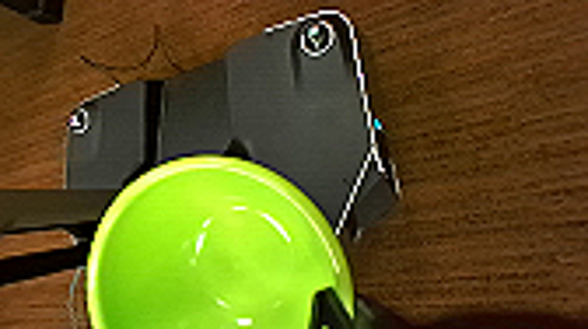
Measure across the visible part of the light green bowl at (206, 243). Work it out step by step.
Physical size ≈ 10.7 cm
Endpoints: (96, 243), (337, 243)
Apparent size = 337 - 96 = 241 px
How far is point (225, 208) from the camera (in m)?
0.16
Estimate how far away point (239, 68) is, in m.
0.55
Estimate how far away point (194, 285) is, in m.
0.16
